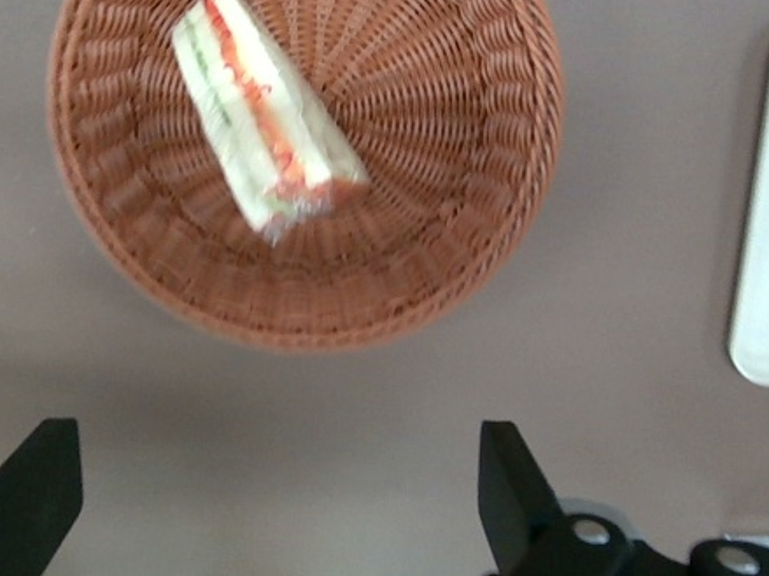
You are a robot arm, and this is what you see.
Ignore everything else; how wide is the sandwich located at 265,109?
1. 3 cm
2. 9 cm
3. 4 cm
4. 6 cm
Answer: 4.
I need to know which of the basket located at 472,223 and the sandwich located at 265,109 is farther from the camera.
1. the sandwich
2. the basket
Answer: 2.
